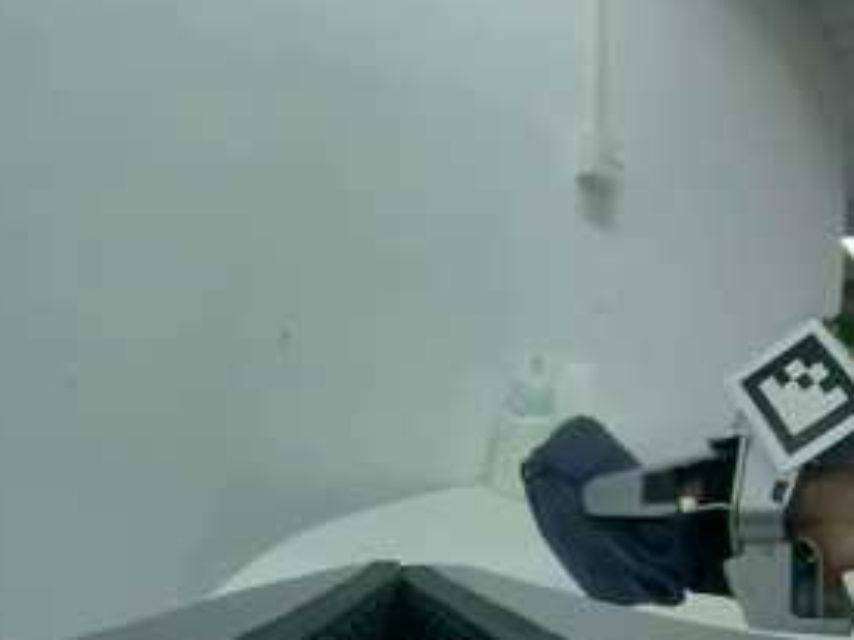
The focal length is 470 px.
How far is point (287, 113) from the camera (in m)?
0.548
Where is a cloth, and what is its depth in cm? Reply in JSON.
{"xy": [619, 563], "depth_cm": 28.3}
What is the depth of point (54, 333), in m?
0.451
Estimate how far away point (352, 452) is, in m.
0.625
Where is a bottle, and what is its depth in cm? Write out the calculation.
Location: (523, 424)
Edges: (497, 489), (546, 372)
Span in pixels = √((546 − 497)² + (489 − 372)²) = 127 px
True span ≈ 19.6 cm
Depth = focal length × true span ÷ span in pixels = 470 × 19.6 ÷ 127 = 72.5 cm
